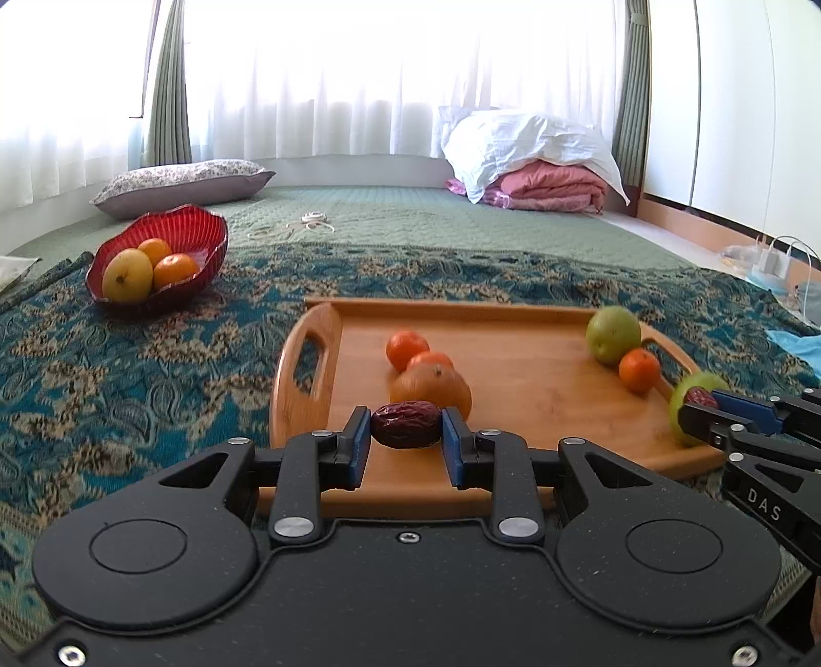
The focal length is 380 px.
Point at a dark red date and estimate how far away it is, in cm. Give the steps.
Pixel: (409, 425)
Edges: (405, 401), (405, 448)
Apparent size = 448 - 401 = 47 px
Physical size ≈ 1.8 cm
Depth = focal length × physical size / apparent size = 380 × 1.8 / 47 = 14.6 cm
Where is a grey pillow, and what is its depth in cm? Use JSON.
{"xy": [135, 193], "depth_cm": 99.5}
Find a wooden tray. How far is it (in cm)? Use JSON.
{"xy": [534, 378], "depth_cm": 31.8}
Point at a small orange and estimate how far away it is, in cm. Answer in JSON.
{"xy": [640, 371], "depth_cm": 29.2}
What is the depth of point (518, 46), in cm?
139.4
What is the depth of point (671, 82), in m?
1.135
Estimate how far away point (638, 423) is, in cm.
26.5
